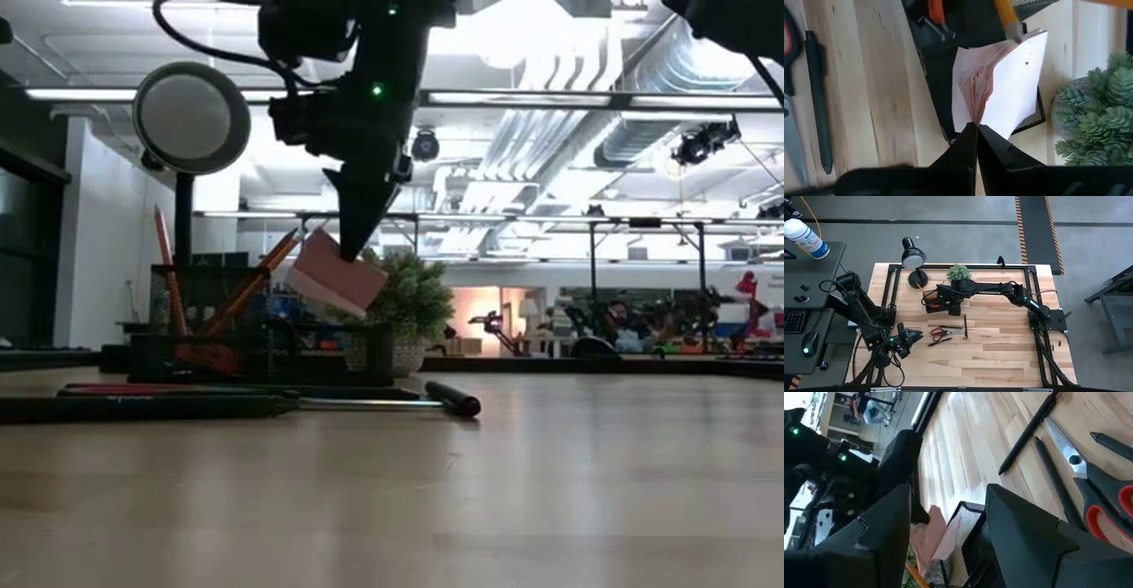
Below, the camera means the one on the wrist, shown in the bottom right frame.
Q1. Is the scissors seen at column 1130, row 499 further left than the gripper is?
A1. Nope.

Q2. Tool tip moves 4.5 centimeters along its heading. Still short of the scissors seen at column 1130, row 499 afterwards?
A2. Yep.

